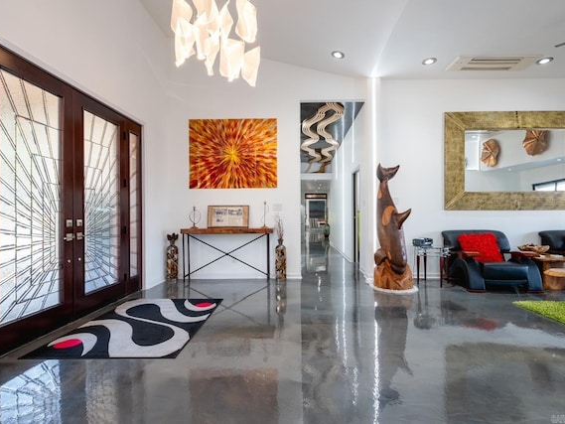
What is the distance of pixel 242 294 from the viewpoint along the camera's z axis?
450 centimetres

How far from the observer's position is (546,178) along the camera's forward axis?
17.7 feet

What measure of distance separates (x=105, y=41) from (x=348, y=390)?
4.56 meters

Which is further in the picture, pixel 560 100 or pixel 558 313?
pixel 560 100

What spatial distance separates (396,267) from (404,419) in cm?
298

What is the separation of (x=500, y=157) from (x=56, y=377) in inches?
262

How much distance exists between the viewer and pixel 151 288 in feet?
16.1

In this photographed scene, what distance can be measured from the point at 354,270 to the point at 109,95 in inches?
202

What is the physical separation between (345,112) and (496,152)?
9.43 feet

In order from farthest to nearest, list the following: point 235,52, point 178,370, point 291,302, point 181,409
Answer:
point 291,302 > point 235,52 > point 178,370 > point 181,409

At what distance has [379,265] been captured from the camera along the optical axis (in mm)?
4740

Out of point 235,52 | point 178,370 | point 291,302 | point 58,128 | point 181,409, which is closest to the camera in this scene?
point 181,409

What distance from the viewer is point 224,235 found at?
555cm

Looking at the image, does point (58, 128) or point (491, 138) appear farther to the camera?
point (491, 138)

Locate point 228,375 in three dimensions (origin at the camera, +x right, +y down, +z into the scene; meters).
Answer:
(-0.39, 1.19, 2.24)

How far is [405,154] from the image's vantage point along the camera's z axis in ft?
17.8

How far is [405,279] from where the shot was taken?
4.58m

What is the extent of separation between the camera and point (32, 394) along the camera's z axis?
200 cm

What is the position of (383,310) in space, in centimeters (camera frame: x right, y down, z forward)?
(122, 118, 374)

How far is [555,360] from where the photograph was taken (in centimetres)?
246

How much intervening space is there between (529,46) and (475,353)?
4.23m

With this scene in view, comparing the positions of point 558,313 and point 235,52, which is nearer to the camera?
point 235,52

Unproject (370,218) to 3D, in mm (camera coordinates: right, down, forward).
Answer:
(1495, 118, 5260)
